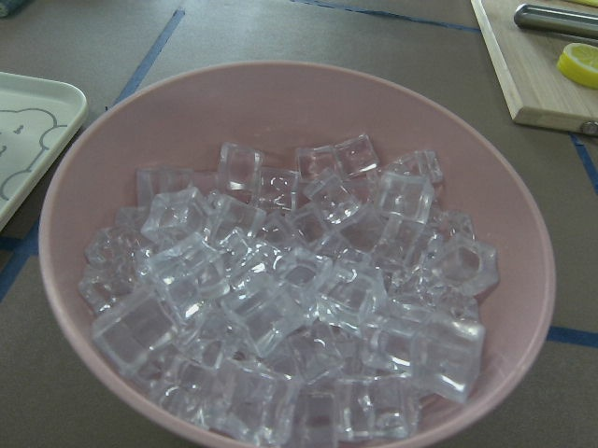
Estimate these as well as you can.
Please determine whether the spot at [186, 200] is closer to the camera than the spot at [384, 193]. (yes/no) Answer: Yes.
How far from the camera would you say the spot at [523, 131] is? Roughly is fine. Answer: Depth: 39 cm.
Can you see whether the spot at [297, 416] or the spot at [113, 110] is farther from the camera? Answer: The spot at [113, 110] sits farther back.
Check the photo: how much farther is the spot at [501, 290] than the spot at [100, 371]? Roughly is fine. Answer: Approximately 7 cm.
